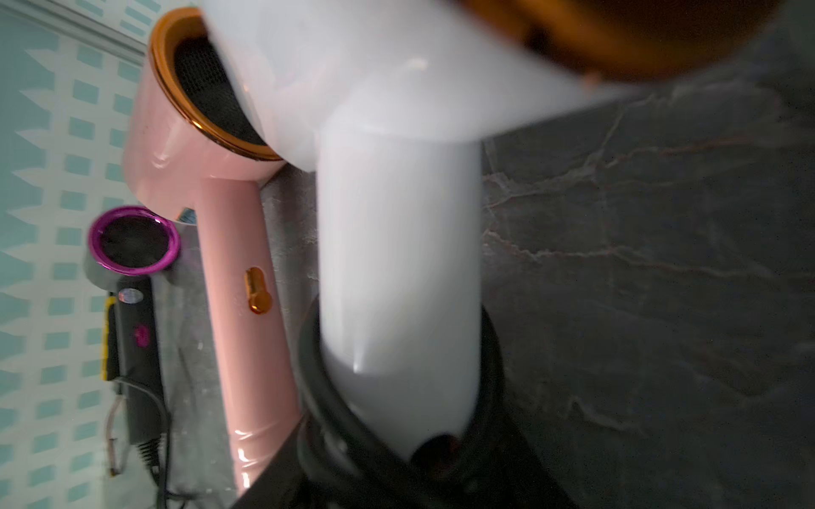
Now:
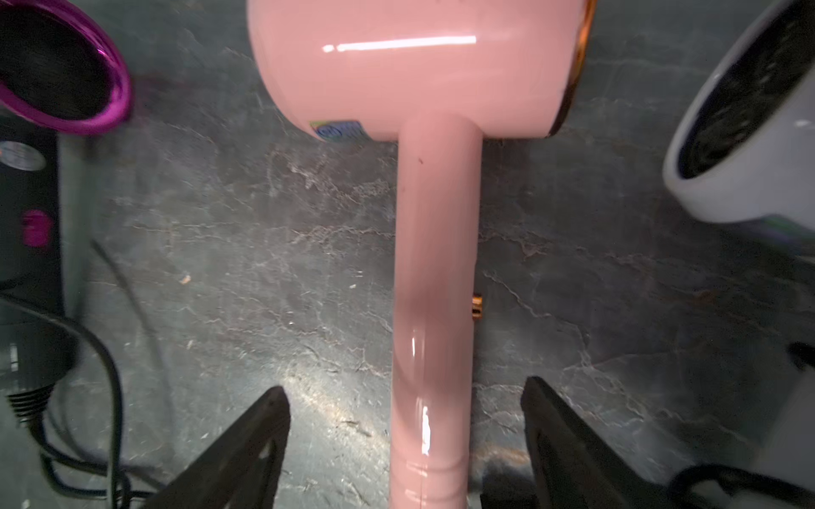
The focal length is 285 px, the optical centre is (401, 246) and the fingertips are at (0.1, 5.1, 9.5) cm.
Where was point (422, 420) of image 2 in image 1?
[227, 397]
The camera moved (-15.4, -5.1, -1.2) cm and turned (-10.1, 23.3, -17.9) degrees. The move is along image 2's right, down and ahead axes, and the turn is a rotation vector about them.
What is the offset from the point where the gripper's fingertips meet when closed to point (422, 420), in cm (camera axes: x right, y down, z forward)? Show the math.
Match in image 1: (227, 397)
Lens distortion: small
Without the rotation = (227, 397) rotated by (10.1, -23.3, 17.9) degrees = (-29, 289)
Disparity in x = -29 - 422 = -451 px
Pixels from centre = -29 - 401 = -430 px
Depth = (focal length · move right - pixels from centre · move ahead) / disparity = (285 · (-15.4) - (-430) · (-1.2)) / (-451) = (-4389 - 516) / (-451) = -4905 / (-451) = 10.9 cm
Right of the camera ≈ 0.8 cm
Down from the camera ≈ 6.2 cm
Offset = (right, down, depth) - fingertips = (0.8, 6.2, 10.9) - (0.1, 5.1, 9.5) = (0.7, 1.1, 1.4) cm
Is that point where the fingertips would close? maybe
